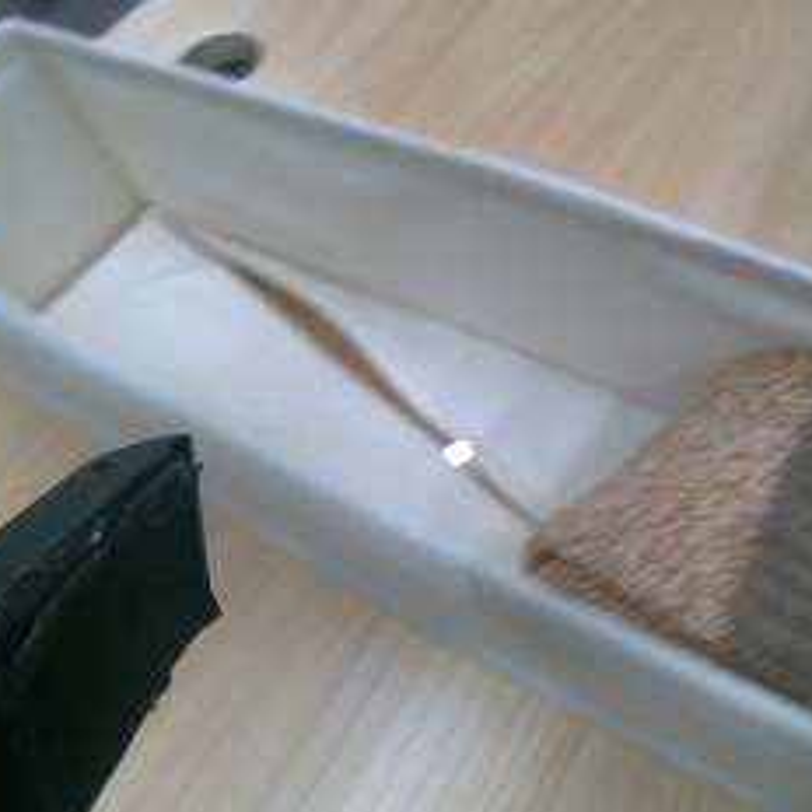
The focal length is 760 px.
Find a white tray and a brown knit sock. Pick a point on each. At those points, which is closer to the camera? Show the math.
White tray: pixel (50, 183), depth ≈ 31.0 cm
Brown knit sock: pixel (729, 544), depth ≈ 19.0 cm
Comparison: 19.0 < 31.0
Closer to the camera: brown knit sock
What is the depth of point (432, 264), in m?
0.270
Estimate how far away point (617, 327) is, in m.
0.244
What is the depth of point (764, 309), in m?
0.203
